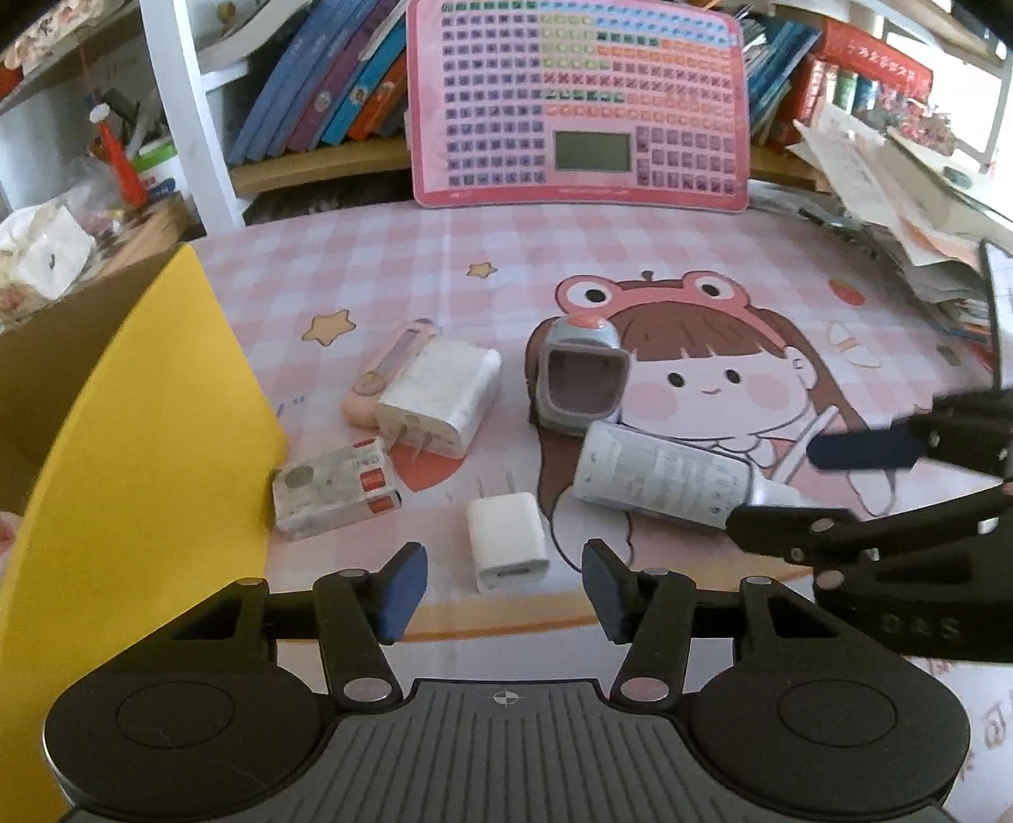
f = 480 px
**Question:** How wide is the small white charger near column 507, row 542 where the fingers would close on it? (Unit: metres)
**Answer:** Something like 0.03 metres.

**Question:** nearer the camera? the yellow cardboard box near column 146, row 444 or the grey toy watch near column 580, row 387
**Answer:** The yellow cardboard box is nearer the lens.

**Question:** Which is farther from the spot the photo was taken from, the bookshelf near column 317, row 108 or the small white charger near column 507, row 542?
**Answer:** Looks like the bookshelf.

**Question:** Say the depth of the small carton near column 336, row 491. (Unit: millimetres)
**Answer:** Its depth is about 191 millimetres.

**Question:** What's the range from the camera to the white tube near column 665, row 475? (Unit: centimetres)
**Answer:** The camera is 18 centimetres from the white tube near column 665, row 475.

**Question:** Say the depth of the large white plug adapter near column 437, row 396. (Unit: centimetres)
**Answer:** 21 centimetres, roughly.

